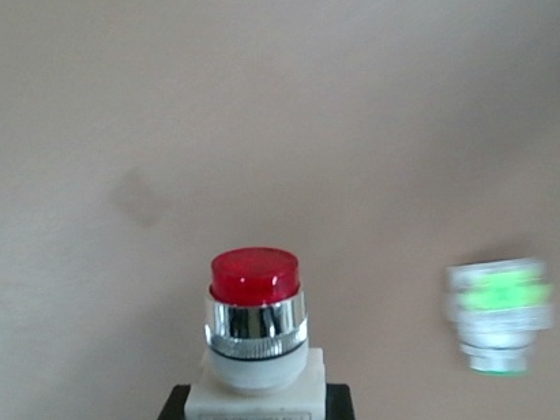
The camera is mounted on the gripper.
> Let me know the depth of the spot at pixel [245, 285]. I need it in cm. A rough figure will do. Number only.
14
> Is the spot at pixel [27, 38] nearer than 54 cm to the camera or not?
yep
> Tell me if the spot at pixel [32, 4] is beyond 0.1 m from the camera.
yep
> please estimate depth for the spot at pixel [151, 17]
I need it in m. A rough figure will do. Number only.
0.27
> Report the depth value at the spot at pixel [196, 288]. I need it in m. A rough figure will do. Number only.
0.30
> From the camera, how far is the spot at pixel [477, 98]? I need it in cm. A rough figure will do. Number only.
28
